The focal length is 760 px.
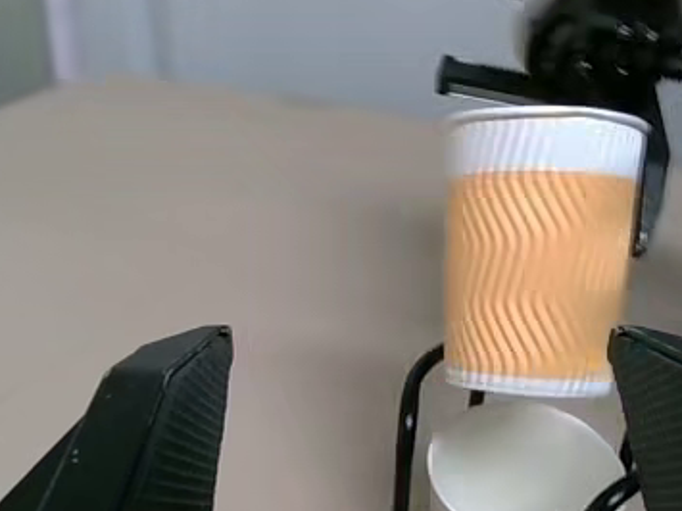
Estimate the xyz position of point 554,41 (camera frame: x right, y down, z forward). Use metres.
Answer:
(0.087, -0.088, 0.314)

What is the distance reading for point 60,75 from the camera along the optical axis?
1.045 metres

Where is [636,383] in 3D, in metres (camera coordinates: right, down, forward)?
(0.039, 0.017, 0.098)

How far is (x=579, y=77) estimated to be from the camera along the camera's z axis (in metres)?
0.307

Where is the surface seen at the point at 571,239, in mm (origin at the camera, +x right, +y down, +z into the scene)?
(71, -5, 233)

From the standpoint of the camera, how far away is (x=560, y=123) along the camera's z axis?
0.750ft

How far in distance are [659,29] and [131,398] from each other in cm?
27.4

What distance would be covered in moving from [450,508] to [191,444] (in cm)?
20.0

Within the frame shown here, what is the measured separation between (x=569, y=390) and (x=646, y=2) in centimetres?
15.6

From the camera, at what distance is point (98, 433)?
0.230 ft

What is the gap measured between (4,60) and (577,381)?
921mm

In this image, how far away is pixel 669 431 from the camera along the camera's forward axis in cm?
8.6

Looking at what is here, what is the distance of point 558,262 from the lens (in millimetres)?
234

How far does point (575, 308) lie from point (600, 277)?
13mm

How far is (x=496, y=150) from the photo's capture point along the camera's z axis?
236 millimetres

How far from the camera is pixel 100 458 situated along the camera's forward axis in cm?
6.7

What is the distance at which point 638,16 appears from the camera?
11.39 inches
